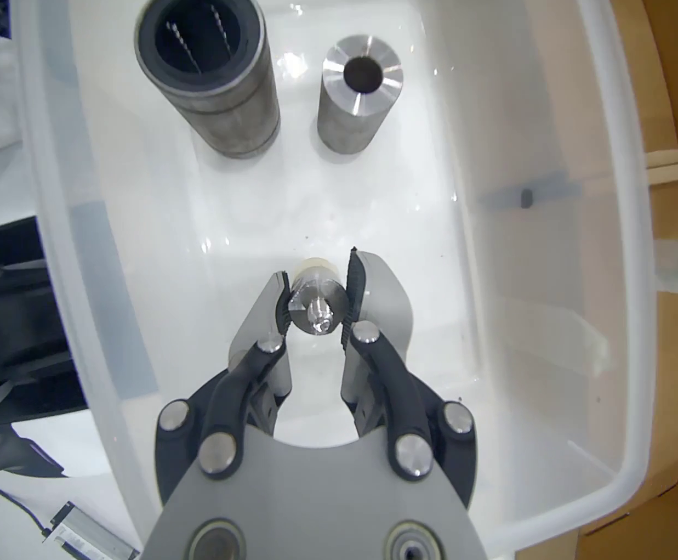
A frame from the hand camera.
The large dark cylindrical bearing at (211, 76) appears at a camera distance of 92 millimeters.
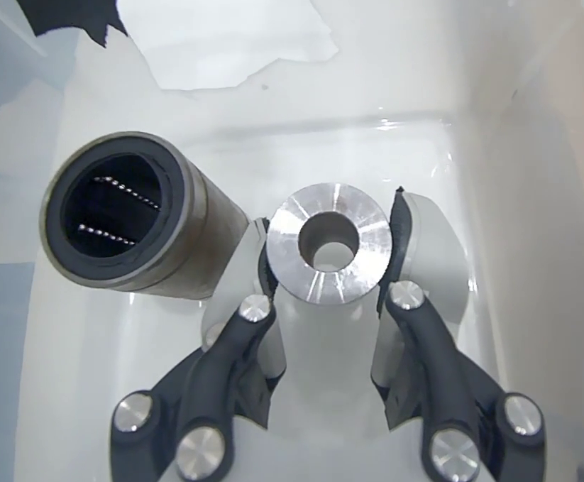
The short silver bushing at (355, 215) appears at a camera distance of 108 millimeters.
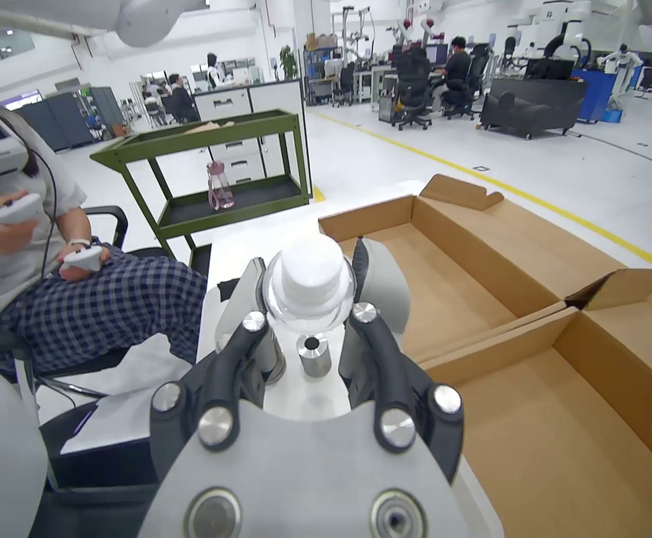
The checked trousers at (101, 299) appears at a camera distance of 471 millimeters.
